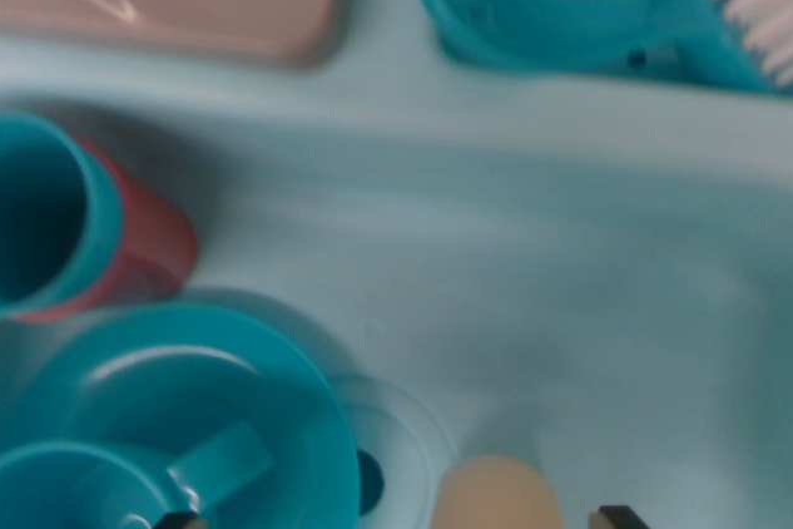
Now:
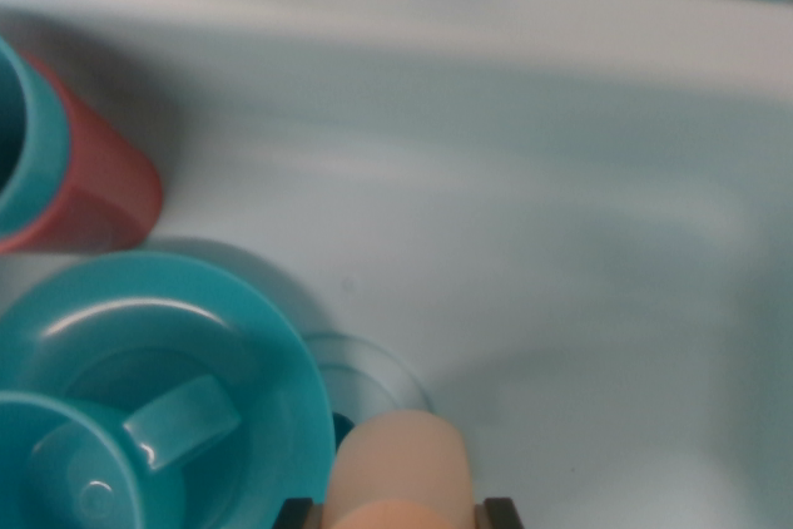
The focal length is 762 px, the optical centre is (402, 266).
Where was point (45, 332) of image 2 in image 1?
[87, 379]
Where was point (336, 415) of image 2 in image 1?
[360, 452]
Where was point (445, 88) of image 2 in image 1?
[462, 161]
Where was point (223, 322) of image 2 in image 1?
[253, 368]
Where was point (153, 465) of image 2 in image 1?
[196, 508]
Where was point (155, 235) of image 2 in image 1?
[190, 285]
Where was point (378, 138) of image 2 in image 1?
[397, 196]
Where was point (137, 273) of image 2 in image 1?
[173, 323]
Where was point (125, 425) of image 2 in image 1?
[169, 470]
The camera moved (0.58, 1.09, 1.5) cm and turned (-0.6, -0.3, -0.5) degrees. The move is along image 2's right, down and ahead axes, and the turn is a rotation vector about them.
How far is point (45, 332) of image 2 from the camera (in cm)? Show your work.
Same point in image 1: (87, 379)
Lens distortion: small
Without the rotation = (87, 379) rotated by (0.6, 0.3, 0.5) degrees = (91, 368)
Disparity in x = 91 - 45 = 46 px
Pixels from centre = 91 - 402 = -311 px
Depth = (focal length * move right - pixels from centre * move ahead) / disparity = (762 * 0.58 - (-311) * 1.5) / 46 = (441.96 - (-466.5)) / 46 = 908.46 / 46 = 19.7 cm
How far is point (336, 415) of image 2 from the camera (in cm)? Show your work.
Same point in image 1: (360, 452)
Lens distortion: small
Without the rotation = (360, 452) rotated by (0.6, 0.3, 0.5) degrees = (363, 443)
Disparity in y = 443 - 415 = 28 px
Pixels from centre = 443 - 266 = 177 px
Depth = (focal length * move down - pixels from centre * move ahead) / disparity = (762 * 1.09 - 177 * 1.5) / 28 = (830.58 - 265.5) / 28 = 565.08 / 28 = 20.2 cm
